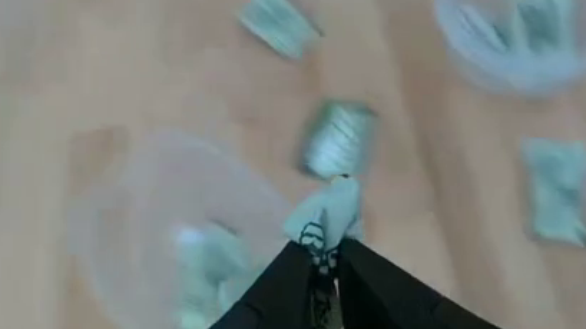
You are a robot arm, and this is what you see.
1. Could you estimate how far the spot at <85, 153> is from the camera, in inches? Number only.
12.4
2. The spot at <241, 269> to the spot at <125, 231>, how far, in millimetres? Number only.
82
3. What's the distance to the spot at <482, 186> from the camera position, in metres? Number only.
0.261
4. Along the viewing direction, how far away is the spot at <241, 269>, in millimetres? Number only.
263
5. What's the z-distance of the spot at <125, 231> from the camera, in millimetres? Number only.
287
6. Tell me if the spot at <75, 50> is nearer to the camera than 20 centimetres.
no
